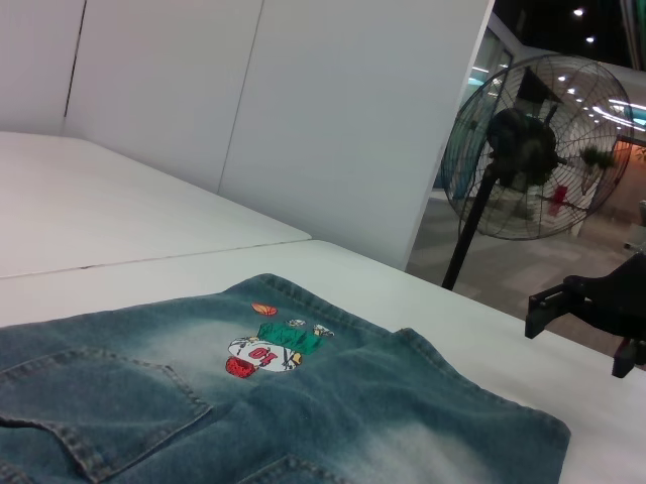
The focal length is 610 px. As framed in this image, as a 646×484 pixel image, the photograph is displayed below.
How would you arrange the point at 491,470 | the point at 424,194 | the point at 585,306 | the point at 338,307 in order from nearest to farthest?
the point at 491,470
the point at 585,306
the point at 338,307
the point at 424,194

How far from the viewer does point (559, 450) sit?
490 millimetres

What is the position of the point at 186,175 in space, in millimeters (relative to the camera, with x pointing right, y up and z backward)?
(-248, 132, -1179)

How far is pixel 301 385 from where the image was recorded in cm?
42.5

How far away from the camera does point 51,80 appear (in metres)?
1.209

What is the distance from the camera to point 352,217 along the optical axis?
40.50 inches

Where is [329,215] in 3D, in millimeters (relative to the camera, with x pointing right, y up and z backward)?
(23, 51, -1048)

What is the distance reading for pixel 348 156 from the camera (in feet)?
3.351

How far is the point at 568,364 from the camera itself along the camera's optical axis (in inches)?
28.51

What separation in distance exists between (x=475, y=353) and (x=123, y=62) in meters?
0.911

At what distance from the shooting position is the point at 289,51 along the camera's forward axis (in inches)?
41.48

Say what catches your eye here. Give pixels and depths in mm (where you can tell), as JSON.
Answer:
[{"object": "white wall panel", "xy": [343, 112], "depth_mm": 1019}, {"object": "black standing fan", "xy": [530, 151]}]

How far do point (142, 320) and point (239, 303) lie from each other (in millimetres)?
120

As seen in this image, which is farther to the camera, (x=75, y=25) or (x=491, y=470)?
(x=75, y=25)

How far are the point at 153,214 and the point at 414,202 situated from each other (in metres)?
0.401

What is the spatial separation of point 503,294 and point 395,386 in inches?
103.90

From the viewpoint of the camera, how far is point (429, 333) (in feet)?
2.282

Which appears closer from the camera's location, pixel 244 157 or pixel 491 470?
pixel 491 470
